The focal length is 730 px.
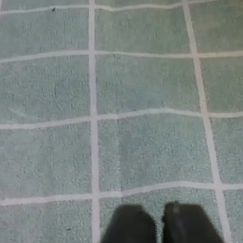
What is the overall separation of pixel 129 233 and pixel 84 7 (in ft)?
0.893

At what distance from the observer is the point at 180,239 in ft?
0.333

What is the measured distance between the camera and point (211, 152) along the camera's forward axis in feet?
0.959

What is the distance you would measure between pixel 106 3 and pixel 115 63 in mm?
49

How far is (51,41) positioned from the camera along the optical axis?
34.7 cm

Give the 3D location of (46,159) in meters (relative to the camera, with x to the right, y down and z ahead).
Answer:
(-0.030, 0.015, 0.295)

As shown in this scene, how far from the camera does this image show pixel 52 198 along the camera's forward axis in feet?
0.921

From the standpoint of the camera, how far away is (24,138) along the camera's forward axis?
30.4cm

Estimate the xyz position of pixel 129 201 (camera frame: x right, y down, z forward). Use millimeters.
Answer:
(3, 30, 278)

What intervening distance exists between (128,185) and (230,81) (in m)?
0.073

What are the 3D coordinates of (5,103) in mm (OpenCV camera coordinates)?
(-50, -8, 319)

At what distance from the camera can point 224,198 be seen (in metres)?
0.276

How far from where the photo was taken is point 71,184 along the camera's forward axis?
28.5 centimetres

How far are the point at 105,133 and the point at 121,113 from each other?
0.013 meters

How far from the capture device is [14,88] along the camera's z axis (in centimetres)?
32.6

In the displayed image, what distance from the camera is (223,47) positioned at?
0.338m

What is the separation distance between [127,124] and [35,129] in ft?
0.127

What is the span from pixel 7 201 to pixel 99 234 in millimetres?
39
